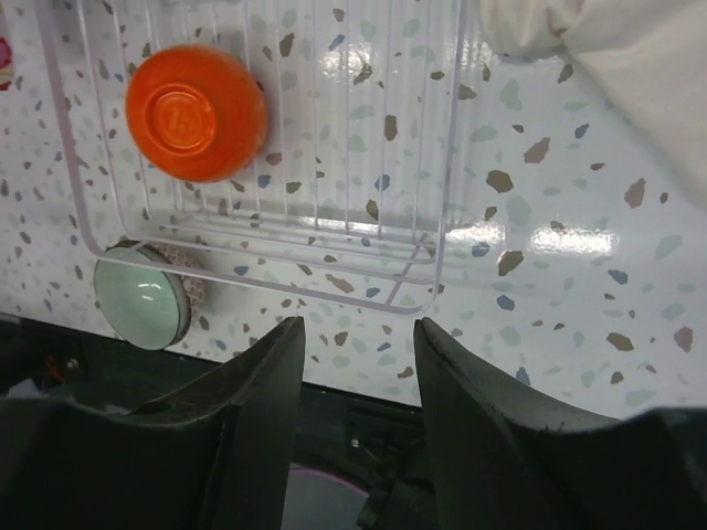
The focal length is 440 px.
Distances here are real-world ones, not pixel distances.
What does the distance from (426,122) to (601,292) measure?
0.192m

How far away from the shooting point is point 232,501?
7.1 centimetres

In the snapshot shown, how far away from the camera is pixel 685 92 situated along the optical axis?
24.0cm

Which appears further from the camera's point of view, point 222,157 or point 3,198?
point 3,198

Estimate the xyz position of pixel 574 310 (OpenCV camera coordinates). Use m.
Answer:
(0.173, 0.032, 0.352)

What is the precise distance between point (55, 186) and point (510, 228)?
532mm

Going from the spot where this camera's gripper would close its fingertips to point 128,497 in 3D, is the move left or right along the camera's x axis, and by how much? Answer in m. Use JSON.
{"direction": "left", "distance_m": 0.024}

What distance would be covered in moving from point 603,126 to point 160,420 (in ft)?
1.100

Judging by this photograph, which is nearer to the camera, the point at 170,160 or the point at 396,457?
the point at 170,160

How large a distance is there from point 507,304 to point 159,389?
46.5 centimetres

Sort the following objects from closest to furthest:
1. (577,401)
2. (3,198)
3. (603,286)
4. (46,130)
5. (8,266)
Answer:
(603,286) < (577,401) < (46,130) < (3,198) < (8,266)

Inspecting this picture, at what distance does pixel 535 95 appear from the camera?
31.1cm

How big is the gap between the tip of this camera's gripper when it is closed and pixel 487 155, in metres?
0.238

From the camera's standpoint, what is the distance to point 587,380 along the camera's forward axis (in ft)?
1.204

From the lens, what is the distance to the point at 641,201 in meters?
0.309

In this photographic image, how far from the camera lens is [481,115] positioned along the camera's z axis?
329 mm

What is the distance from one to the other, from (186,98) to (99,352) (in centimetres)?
44.9

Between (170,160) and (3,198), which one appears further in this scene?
(3,198)

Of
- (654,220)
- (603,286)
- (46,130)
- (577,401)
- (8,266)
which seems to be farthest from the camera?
(8,266)

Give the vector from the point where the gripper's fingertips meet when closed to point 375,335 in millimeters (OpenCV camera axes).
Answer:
(14, 45, 281)

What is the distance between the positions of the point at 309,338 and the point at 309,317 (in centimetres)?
2.5

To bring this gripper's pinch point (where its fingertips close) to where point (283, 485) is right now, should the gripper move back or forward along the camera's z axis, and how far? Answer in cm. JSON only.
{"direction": "back", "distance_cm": 3.5}

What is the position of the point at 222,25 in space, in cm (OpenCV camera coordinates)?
(-12.4, -21.8, 38.1)

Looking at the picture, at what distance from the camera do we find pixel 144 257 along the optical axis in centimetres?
40.4

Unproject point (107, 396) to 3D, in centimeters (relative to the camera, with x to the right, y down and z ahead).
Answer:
(-37.2, 18.3, 62.9)

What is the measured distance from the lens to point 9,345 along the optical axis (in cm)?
60.8

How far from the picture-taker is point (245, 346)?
0.500 meters
